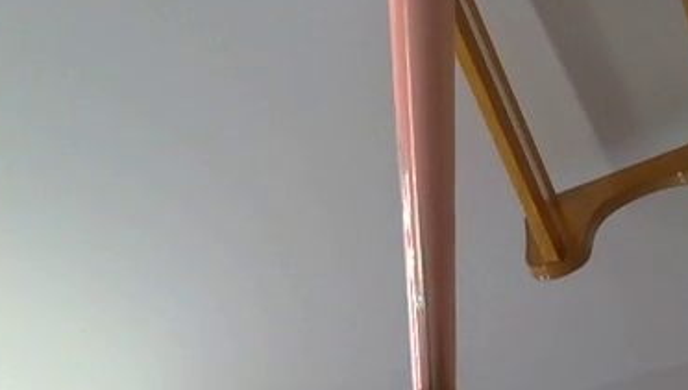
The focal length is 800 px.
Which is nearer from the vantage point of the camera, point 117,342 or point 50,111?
point 50,111

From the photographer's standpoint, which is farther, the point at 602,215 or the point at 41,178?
the point at 41,178

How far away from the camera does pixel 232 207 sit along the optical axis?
646 millimetres

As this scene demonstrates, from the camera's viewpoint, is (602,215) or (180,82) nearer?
(602,215)

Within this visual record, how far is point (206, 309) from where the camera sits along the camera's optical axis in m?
0.690

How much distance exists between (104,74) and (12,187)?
0.408 ft

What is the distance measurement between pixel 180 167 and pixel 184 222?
0.047 metres

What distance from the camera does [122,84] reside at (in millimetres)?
615

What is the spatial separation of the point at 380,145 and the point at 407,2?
1.696ft

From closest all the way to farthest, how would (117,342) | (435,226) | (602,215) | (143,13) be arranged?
(435,226), (602,215), (143,13), (117,342)

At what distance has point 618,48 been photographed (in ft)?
1.765

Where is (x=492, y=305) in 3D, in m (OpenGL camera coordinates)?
(0.126, -0.093, -0.656)

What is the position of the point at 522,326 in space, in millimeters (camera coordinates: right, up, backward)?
(153, -112, -661)

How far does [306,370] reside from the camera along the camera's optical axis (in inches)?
27.84

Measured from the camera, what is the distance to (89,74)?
2.019ft

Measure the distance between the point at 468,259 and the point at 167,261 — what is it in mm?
242

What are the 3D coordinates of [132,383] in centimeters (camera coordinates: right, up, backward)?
(-18.2, -16.8, -73.4)

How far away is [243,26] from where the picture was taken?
58.5 cm

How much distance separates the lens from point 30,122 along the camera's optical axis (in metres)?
0.638

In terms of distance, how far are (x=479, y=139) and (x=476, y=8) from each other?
125 mm

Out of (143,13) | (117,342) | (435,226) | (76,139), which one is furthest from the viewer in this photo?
(117,342)

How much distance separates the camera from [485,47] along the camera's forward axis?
0.516 m

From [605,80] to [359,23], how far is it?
17.6 cm
